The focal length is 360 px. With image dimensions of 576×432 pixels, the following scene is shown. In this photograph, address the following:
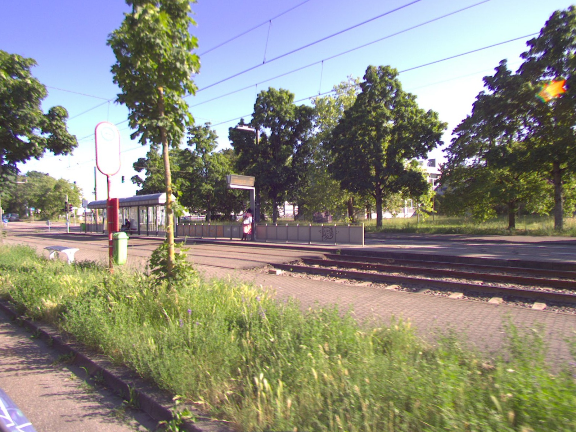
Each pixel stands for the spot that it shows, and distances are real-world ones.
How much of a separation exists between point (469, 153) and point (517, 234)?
21.7 ft

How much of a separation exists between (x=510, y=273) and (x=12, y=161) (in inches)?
632

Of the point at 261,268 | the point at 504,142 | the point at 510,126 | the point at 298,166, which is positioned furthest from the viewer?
the point at 298,166

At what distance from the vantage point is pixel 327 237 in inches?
643

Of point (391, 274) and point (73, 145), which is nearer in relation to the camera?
point (391, 274)

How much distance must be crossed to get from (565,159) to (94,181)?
71.7 metres

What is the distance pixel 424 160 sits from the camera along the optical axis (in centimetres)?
2814

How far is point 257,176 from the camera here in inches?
1366

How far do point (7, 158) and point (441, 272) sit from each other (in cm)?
1445

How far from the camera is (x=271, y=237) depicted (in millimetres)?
18582

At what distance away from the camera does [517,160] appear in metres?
21.8

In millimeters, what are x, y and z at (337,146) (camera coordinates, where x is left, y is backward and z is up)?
(-3806, -27674, 5187)

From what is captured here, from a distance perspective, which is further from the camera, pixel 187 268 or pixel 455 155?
pixel 455 155

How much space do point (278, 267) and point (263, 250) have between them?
4722mm

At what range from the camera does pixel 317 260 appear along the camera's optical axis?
12.6 meters

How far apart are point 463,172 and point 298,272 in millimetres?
20819

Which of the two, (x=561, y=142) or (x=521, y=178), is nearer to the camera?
(x=561, y=142)

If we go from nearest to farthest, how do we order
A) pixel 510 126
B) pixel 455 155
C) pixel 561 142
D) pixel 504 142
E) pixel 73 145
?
pixel 73 145 < pixel 561 142 < pixel 510 126 < pixel 504 142 < pixel 455 155

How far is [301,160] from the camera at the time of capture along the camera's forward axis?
3591cm

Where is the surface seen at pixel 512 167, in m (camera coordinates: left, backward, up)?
(-15.29, -24.90, 3.18)

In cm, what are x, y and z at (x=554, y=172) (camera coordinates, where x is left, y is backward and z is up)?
(-1921, -2635, 303)

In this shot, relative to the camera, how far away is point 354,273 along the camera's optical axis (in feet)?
30.1

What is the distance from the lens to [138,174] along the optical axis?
54705 mm
